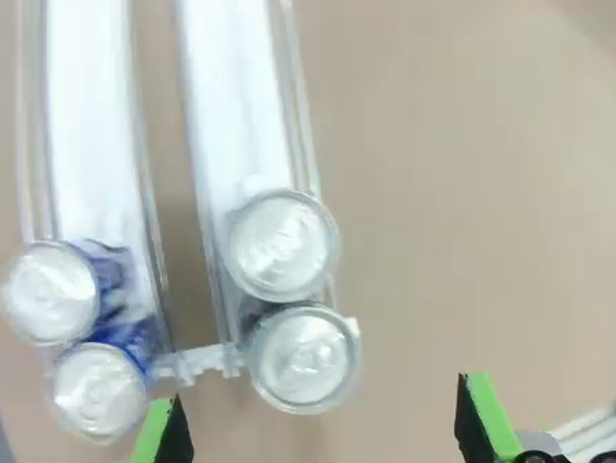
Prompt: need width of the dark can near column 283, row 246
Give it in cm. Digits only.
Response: 5.4

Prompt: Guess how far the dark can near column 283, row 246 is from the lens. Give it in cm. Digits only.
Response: 22.7

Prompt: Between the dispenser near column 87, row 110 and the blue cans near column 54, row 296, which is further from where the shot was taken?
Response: dispenser

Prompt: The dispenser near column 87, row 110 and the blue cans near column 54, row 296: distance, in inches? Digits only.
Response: 7.5

